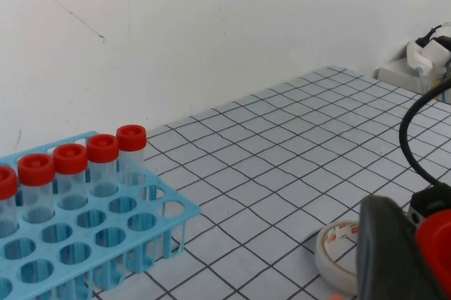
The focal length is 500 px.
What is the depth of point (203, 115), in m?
0.763
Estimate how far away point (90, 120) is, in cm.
62.4
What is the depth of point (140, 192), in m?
0.492
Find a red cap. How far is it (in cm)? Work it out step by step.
Position in the image: (130, 135)
Edges: (117, 138), (145, 138)
Apparent span = 145 − 117 = 28 px
True span ≈ 2.6 cm
Depth = focal length × true span / apparent span = 500 × 2.6 / 28 = 46.4 cm
